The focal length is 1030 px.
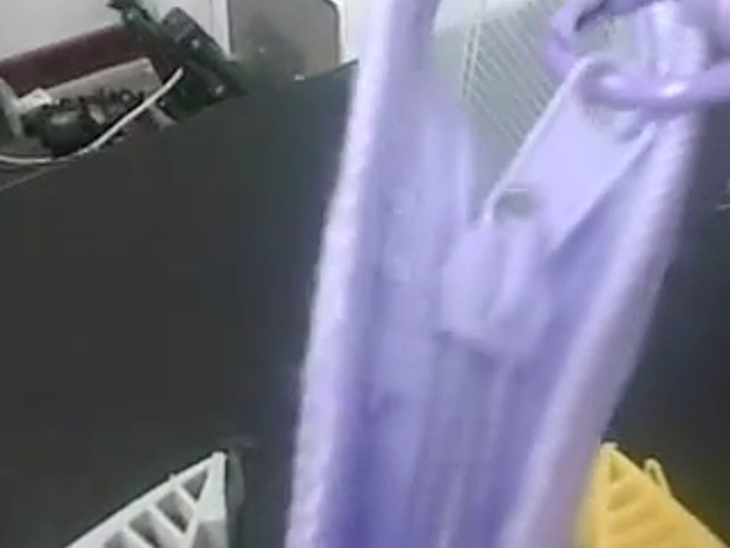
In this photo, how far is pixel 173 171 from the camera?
0.468m

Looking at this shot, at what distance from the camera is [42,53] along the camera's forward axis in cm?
172.4

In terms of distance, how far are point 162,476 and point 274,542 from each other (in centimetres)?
4.8

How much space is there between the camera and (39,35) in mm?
1731

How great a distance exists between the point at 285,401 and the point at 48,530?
90mm

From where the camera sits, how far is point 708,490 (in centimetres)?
32.8

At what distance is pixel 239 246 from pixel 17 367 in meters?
0.102

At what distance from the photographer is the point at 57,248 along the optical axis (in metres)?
0.430

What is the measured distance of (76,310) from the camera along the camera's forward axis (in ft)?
1.318

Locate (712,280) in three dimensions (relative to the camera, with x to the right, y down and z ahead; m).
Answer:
(0.135, 0.003, 0.403)

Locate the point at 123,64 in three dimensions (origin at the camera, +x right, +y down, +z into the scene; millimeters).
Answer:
(-418, -362, 1804)

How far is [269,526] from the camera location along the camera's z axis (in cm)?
32.1

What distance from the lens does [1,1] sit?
1664 millimetres

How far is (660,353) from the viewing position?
0.375 m

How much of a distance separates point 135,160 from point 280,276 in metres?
0.108

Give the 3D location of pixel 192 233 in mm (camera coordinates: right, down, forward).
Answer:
(-73, -17, 435)

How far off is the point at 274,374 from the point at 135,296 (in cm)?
7.2
